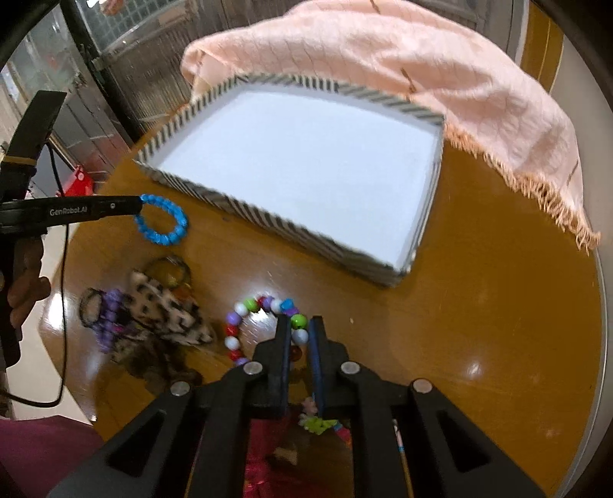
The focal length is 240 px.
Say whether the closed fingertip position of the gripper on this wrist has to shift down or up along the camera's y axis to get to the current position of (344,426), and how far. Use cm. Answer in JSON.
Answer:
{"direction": "down", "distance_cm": 7.1}

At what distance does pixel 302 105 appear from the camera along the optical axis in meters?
0.279

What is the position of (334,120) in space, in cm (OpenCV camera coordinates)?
(4.9, -17.9, 25.6)

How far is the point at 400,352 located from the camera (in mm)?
150

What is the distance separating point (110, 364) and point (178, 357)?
101mm

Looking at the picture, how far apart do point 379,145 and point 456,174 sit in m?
0.098

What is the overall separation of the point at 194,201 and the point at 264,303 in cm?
14.6

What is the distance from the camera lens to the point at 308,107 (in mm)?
275

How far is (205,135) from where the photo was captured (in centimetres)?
27.9

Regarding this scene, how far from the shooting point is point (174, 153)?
27.5 cm

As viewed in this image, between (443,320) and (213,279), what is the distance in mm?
193

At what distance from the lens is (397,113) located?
0.245m

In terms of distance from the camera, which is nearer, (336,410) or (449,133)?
(336,410)

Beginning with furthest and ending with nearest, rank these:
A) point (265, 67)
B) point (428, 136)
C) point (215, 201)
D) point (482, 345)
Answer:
point (265, 67), point (428, 136), point (215, 201), point (482, 345)

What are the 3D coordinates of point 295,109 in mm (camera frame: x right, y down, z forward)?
(0, -211, 276)

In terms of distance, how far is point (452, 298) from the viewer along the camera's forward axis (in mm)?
160

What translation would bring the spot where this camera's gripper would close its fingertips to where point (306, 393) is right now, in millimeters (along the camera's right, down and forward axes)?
(6, 56, 17)

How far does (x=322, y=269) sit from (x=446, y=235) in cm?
12.2

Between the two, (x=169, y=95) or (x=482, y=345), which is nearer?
(x=482, y=345)

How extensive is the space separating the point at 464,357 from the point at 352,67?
38.9 centimetres

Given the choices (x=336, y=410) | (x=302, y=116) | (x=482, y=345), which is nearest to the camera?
(x=336, y=410)

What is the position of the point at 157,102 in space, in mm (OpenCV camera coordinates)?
(-662, -761, 775)

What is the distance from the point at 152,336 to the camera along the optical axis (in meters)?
0.140

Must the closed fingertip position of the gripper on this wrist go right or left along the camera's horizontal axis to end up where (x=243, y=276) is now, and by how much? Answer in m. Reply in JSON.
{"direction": "left", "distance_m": 0.044}

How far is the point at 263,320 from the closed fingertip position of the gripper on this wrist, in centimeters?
5.0

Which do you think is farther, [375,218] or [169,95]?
[169,95]

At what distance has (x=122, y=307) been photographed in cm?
16.8
